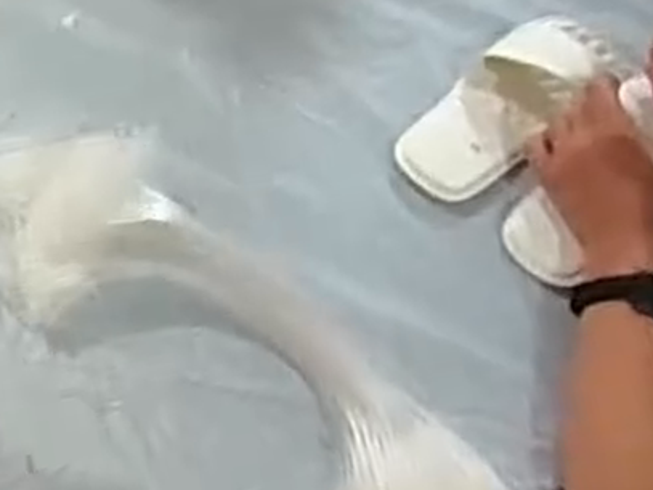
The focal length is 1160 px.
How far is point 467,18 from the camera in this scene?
0.99 meters

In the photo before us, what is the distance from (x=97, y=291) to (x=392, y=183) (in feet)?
0.83

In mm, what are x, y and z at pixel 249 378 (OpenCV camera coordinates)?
(-54, 94, 822)

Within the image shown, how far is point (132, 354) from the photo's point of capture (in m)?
0.82

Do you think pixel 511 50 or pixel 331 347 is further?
pixel 511 50

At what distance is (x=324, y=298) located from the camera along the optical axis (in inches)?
34.90

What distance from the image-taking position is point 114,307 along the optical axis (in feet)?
2.71

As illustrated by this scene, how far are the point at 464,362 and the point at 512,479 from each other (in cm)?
8.9

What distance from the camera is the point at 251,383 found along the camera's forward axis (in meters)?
0.82

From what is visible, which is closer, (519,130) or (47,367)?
(47,367)

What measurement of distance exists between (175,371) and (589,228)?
1.068ft

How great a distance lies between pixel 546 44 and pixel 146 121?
0.33m

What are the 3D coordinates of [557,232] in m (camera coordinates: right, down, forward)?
(0.173, -0.010, 0.904)

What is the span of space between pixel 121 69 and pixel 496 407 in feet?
1.34

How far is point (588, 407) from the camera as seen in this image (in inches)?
32.57

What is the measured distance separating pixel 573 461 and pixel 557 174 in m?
0.22

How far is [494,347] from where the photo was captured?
0.87m

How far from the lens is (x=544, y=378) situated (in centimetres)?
85.6

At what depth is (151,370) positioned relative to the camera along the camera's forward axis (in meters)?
0.81

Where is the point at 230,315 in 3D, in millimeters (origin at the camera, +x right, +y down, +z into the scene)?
(-69, 51, 838)
